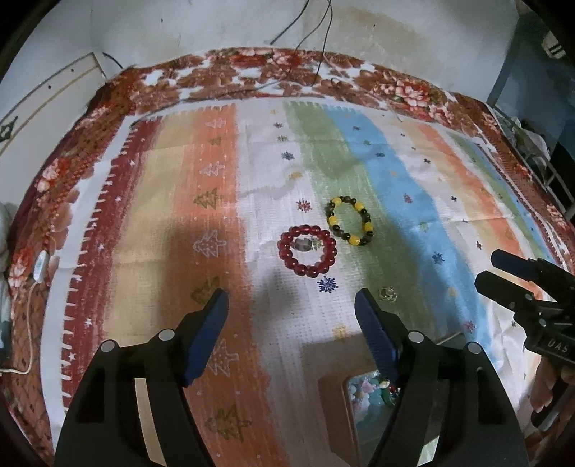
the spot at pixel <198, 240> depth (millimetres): 256
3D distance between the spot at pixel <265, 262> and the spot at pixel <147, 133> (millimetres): 410
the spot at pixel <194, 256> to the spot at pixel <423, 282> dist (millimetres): 298
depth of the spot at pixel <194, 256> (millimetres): 243
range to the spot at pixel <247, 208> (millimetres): 290
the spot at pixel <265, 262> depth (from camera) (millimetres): 252
